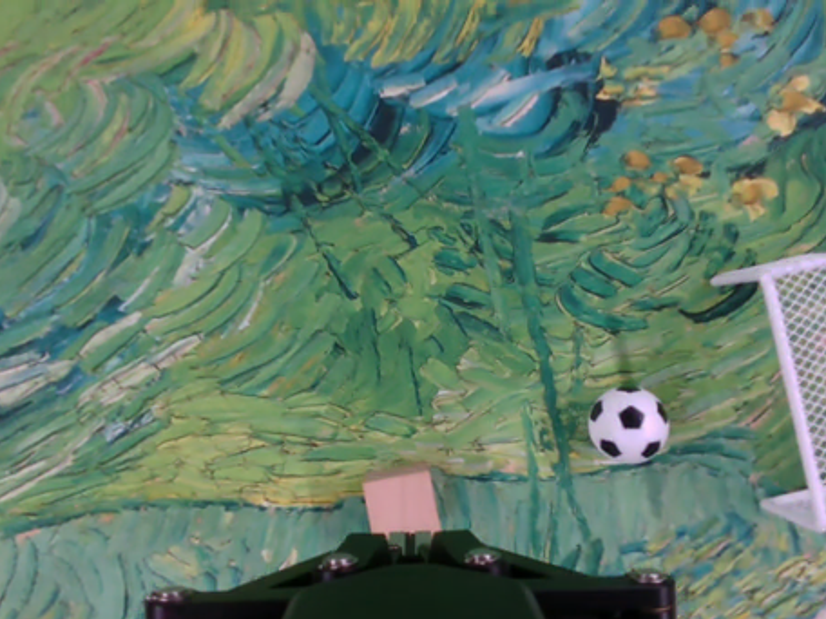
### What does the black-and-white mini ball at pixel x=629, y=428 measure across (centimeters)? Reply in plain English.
The breadth of the black-and-white mini ball at pixel x=629, y=428 is about 3.5 cm.

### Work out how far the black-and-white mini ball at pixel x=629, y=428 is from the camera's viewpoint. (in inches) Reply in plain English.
Relative to the camera, the black-and-white mini ball at pixel x=629, y=428 sits at a depth of 14.3 in.

